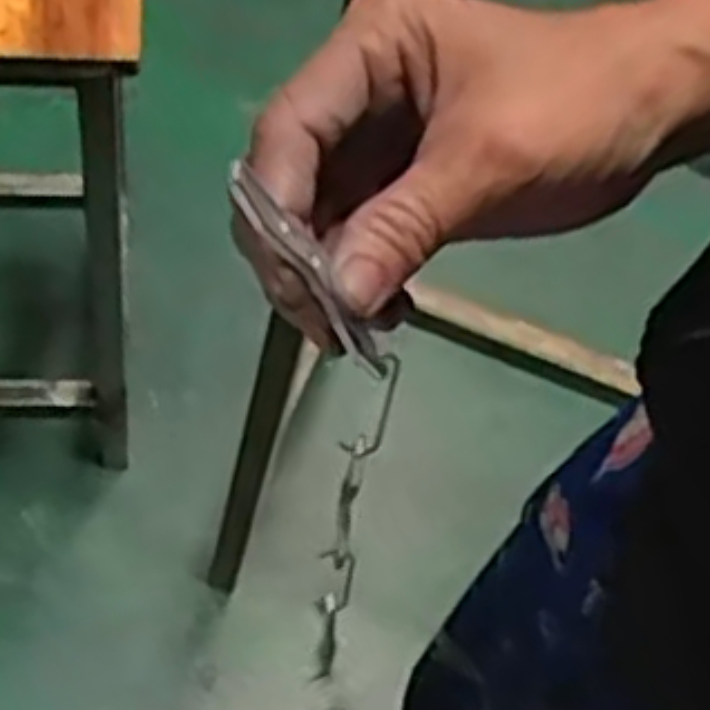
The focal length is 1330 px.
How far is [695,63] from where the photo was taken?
0.341 metres

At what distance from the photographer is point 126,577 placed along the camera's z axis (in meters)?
1.356

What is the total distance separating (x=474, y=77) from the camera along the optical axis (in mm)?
323

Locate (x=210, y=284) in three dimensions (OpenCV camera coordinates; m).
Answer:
(-0.165, -0.080, 1.505)

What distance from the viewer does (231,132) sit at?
1655mm

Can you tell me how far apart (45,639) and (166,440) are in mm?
258

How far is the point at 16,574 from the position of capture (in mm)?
1297

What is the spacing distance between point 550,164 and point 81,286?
1.217 m

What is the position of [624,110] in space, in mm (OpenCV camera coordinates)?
(62, -57, 327)

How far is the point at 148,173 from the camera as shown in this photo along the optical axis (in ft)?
5.092

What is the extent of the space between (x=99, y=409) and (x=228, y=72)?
0.568 m

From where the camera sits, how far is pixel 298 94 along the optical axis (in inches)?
12.14

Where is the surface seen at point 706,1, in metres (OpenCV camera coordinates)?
(0.085, -0.087, 0.351)

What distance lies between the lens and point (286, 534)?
141.1 cm

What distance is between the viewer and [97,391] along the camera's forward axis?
1.300 metres
